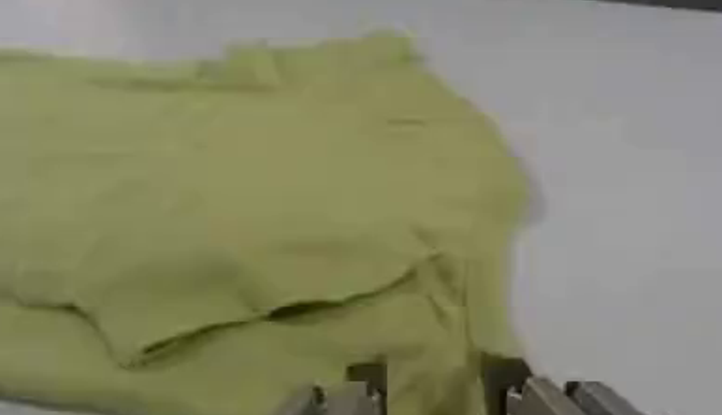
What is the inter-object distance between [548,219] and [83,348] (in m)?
0.250

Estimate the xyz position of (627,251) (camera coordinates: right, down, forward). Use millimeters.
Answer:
(147, 24, 328)

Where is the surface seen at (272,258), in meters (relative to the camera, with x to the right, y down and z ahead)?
(-0.045, 0.027, 0.324)

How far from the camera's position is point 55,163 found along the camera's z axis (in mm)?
415

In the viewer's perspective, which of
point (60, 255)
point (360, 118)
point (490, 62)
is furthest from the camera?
point (490, 62)

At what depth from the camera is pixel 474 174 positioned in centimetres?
38.4

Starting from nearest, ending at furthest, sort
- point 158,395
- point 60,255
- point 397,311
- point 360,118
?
point 158,395
point 397,311
point 60,255
point 360,118

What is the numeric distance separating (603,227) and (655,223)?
3.2 centimetres

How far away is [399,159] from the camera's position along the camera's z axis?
1.321ft

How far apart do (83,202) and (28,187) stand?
0.042 meters

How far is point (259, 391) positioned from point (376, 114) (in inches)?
9.46

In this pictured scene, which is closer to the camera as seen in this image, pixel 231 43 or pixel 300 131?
pixel 300 131

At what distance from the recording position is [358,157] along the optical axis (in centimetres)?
40.7

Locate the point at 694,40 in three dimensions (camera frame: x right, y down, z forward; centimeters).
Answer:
(30.7, -15.4, 54.8)

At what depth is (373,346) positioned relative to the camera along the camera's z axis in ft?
0.920

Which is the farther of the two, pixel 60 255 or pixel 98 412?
pixel 60 255

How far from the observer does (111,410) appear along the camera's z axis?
0.266 m

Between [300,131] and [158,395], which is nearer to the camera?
[158,395]

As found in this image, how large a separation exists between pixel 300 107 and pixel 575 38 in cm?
26.8

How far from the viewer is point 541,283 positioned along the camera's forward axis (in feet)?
1.027

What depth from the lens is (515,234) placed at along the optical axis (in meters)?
0.344

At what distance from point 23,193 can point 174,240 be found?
0.115 metres

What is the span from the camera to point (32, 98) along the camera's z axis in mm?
486
